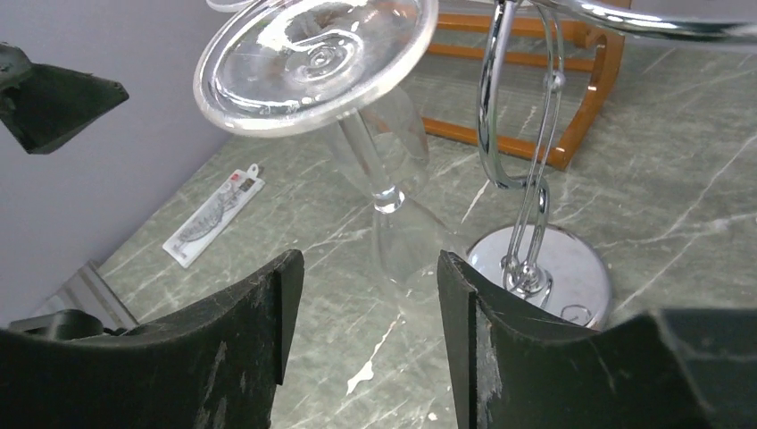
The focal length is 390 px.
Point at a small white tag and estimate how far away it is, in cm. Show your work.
Pixel: (190, 240)
Endpoints: (174, 257), (259, 168)
Span in the image = √((259 - 174)² + (257 - 168)²) = 123 px
Real span ≈ 19.1 cm
Distance = focal length × real span / span in the image = 390 × 19.1 / 123 = 60.6 cm
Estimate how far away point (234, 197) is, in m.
0.627
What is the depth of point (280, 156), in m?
0.658
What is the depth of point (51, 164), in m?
0.565
